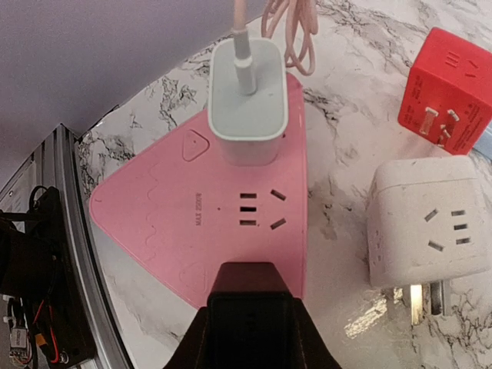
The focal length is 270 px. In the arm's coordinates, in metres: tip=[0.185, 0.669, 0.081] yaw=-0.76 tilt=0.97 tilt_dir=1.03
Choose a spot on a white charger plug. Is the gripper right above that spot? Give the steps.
White charger plug: at (429, 222)
Spot straight below the gripper: (242, 317)
Offset right in the picture ≈ 0.081 m
Offset up in the picture ≈ 0.029 m
Picture right, in the arm's axes = (cos(yaw), sin(yaw)) = (cos(-0.76), sin(-0.76)) = (0.725, -0.689)
Picture up, in the arm's axes = (-sin(yaw), cos(yaw)) = (0.689, 0.725)
Move = offset right × picture right + offset up × picture up = 0.081 × (0.725, -0.689) + 0.029 × (0.689, 0.725) = (0.079, -0.035) m
Goal = tip + move = (0.185, 0.669) + (0.079, -0.035) = (0.264, 0.634) m
Length of the move = √(0.079² + (-0.035)²) = 0.086 m
Lined up (within 0.02 m)? 0.086 ≥ 0.02, so no
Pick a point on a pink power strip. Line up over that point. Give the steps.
Pink power strip: at (187, 211)
Spot straight below the gripper: (242, 317)
Offset right in the picture ≈ -0.026 m
Offset up in the picture ≈ 0.048 m
Picture right, in the arm's axes = (cos(yaw), sin(yaw)) = (cos(-0.76), sin(-0.76)) = (0.725, -0.689)
Picture up, in the arm's axes = (-sin(yaw), cos(yaw)) = (0.689, 0.725)
Move = offset right × picture right + offset up × picture up = -0.026 × (0.725, -0.689) + 0.048 × (0.689, 0.725) = (0.014, 0.053) m
Goal = tip + move = (0.185, 0.669) + (0.014, 0.053) = (0.199, 0.722) m
Length of the move = √(0.014² + 0.053²) = 0.055 m
Lined up before moving (within 0.02 m)? 0.055 ≥ 0.02, so no
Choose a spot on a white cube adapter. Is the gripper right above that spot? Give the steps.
White cube adapter: at (248, 123)
Spot straight below the gripper: (242, 317)
Offset right in the picture ≈ 0.014 m
Offset up in the picture ≈ 0.062 m
Picture right, in the arm's axes = (cos(yaw), sin(yaw)) = (cos(-0.76), sin(-0.76)) = (0.725, -0.689)
Picture up, in the arm's axes = (-sin(yaw), cos(yaw)) = (0.689, 0.725)
Move = offset right × picture right + offset up × picture up = 0.014 × (0.725, -0.689) + 0.062 × (0.689, 0.725) = (0.053, 0.035) m
Goal = tip + move = (0.185, 0.669) + (0.053, 0.035) = (0.238, 0.704) m
Length of the move = √(0.053² + 0.035²) = 0.064 m
Lined up (within 0.02 m)? 0.064 ≥ 0.02, so no
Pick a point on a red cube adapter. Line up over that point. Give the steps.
Red cube adapter: at (447, 107)
Spot straight below the gripper: (242, 317)
Offset right in the picture ≈ 0.128 m
Offset up in the picture ≈ 0.101 m
Picture right, in the arm's axes = (cos(yaw), sin(yaw)) = (cos(-0.76), sin(-0.76)) = (0.725, -0.689)
Picture up, in the arm's axes = (-sin(yaw), cos(yaw)) = (0.689, 0.725)
Move = offset right × picture right + offset up × picture up = 0.128 × (0.725, -0.689) + 0.101 × (0.689, 0.725) = (0.162, -0.015) m
Goal = tip + move = (0.185, 0.669) + (0.162, -0.015) = (0.347, 0.654) m
Length of the move = √(0.162² + (-0.015)²) = 0.163 m
Lined up before moving (within 0.02 m)? 0.163 ≥ 0.02, so no
